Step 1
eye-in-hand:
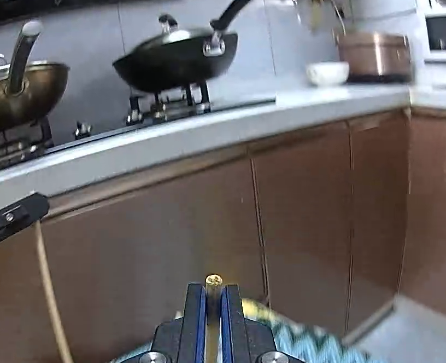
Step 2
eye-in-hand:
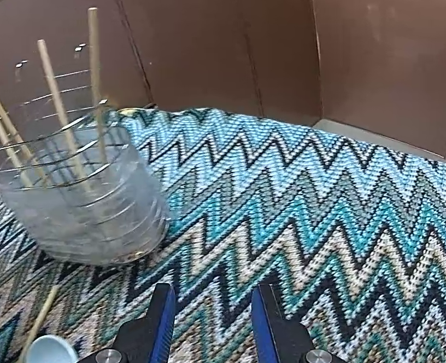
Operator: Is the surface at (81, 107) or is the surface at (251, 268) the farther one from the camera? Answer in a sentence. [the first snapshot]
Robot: Of the surface at (81, 107) and the surface at (251, 268), the camera is farther from the surface at (81, 107).
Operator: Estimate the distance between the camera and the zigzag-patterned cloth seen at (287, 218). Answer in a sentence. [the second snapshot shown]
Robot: The zigzag-patterned cloth seen at (287, 218) lies at roughly 0.276 meters from the camera.
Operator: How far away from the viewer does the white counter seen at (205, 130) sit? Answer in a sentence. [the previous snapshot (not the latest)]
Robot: Seen from the camera, the white counter seen at (205, 130) lies at a depth of 0.534 meters.
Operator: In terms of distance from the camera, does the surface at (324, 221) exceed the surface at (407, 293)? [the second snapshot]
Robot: Yes.
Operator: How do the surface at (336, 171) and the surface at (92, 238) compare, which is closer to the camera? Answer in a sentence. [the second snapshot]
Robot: Measured from the camera, the closer of the surface at (336, 171) and the surface at (92, 238) is the surface at (92, 238).
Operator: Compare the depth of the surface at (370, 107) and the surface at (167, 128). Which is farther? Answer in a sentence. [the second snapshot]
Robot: Of the surface at (370, 107) and the surface at (167, 128), the one with the larger depth is the surface at (370, 107).
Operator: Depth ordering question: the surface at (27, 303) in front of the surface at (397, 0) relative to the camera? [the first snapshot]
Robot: Yes.
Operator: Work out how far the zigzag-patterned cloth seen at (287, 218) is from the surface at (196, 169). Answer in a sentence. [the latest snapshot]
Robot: The actual distance between the zigzag-patterned cloth seen at (287, 218) and the surface at (196, 169) is close to 0.123 meters.
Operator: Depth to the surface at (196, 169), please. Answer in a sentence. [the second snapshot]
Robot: The camera sees the surface at (196, 169) at a depth of 0.358 meters.
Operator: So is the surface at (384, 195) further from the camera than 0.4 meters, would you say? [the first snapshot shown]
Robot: Yes.
